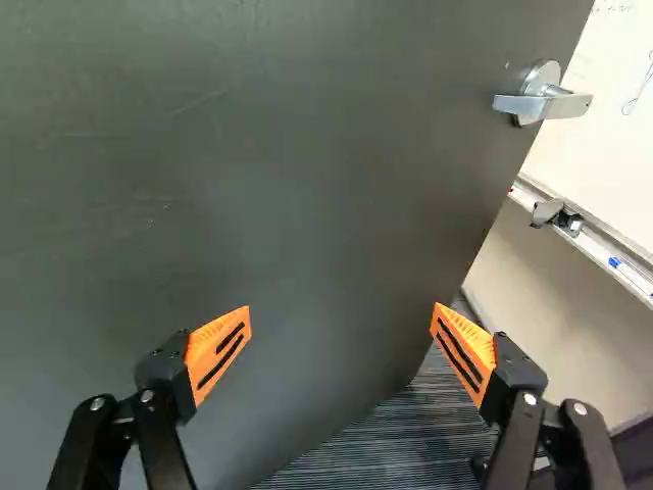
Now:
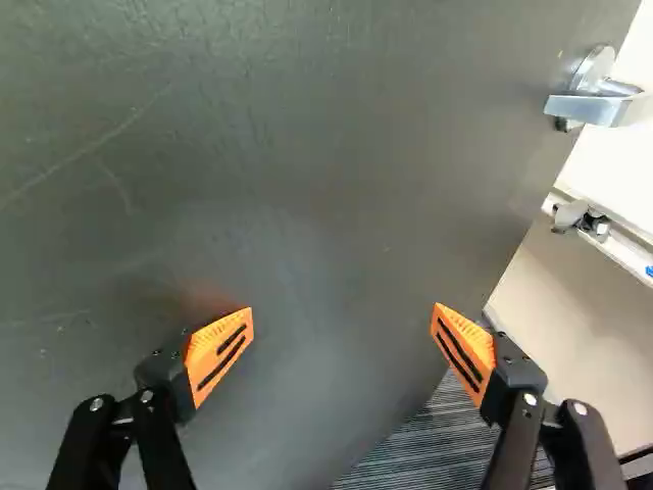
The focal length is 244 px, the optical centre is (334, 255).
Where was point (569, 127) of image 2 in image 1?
[522, 123]
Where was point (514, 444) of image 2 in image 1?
on the gripper
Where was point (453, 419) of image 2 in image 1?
[437, 397]
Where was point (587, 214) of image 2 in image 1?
[562, 212]
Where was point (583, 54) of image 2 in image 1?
[529, 66]
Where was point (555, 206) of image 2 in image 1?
[535, 204]
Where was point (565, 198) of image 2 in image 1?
[545, 197]
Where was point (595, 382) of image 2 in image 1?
[567, 369]
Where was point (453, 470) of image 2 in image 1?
[432, 441]
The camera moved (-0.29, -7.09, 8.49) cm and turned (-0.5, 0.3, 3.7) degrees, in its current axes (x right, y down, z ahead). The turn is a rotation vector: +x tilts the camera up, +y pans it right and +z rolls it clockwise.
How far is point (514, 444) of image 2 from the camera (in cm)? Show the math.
Same point in image 1: it moves with the camera, so can't triangulate
Depth by eye ≈ 8.5 cm
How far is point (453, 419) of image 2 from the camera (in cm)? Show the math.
Same point in image 1: (437, 397)
Lens distortion: small
Corrected for the turn = (437, 397) rotated by (0.5, -0.3, -3.7) degrees = (444, 387)
Shift in y = 387 − 419 = -32 px
Pixels from centre = 387 − 255 = 132 px
Depth = (focal length × move down − pixels from centre × move ahead) ÷ shift = (244 × (-7.09) − 132 × 8.49) ÷ (-32) = (-1729.96 − 1120.68) ÷ (-32) = -2850.64 ÷ (-32) = 89.1 cm
